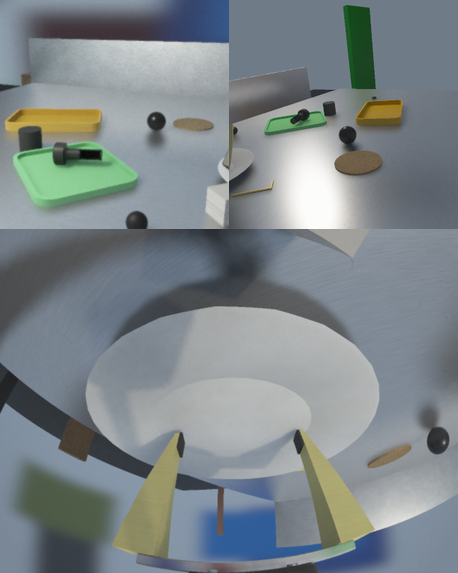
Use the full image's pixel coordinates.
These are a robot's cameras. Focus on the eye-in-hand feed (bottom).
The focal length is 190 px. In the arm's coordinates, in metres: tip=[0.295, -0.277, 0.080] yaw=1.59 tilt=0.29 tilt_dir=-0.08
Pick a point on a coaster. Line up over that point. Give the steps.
Coaster: pixel (388, 454)
Where the gripper would land: (240, 432)
Offset right in the picture ~ 0.251 m
Offset up in the picture ~ -0.102 m
Picture right, in the arm's axes = (cos(yaw), sin(yaw)) = (cos(1.59), sin(1.59)) = (-0.019, 1.000)
Picture up, in the arm's axes = (-sin(yaw), cos(yaw)) = (-1.000, -0.019)
Move = offset right * picture right + offset up * picture up = 0.251 * (-0.019, 1.000) + (-0.102) * (-1.000, -0.019) = (0.097, 0.253) m
Goal = tip + move = (0.295, -0.277) + (0.097, 0.253) = (0.392, -0.024) m
Length of the move = sqrt(0.097**2 + 0.253**2) = 0.271 m
Lined up before moving (within 0.02 m)? 0.271 >= 0.02, so no
